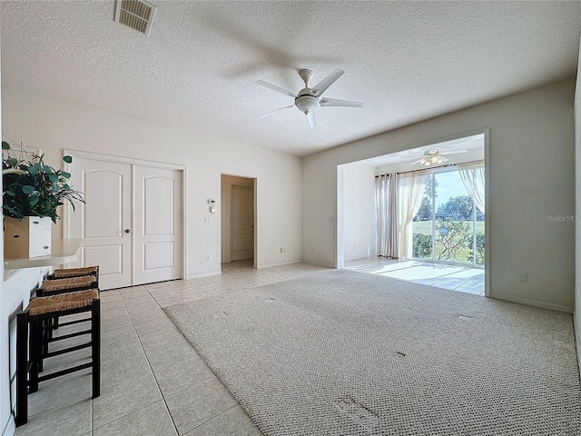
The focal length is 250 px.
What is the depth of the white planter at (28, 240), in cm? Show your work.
Endpoints: (3, 238), (51, 238)
Real span ≈ 27.1 cm
Span in pixels = 51 - 3 = 48 px
Depth = focal length × real span / span in pixels = 250 × 27.1 / 48 = 141.1 cm
